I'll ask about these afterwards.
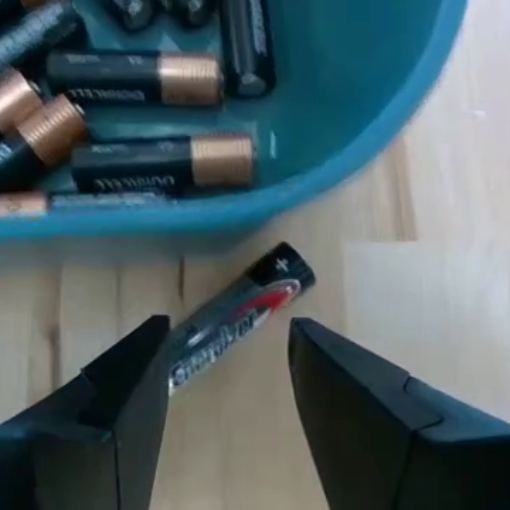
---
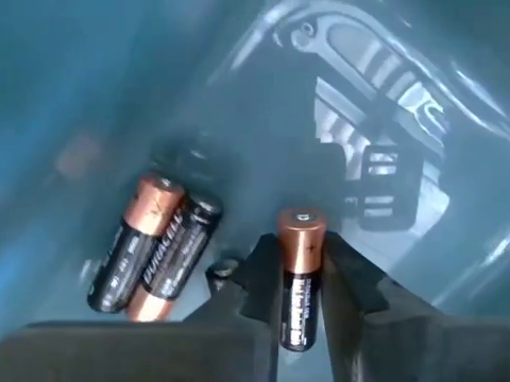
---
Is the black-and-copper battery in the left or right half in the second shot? left
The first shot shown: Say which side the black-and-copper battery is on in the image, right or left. left
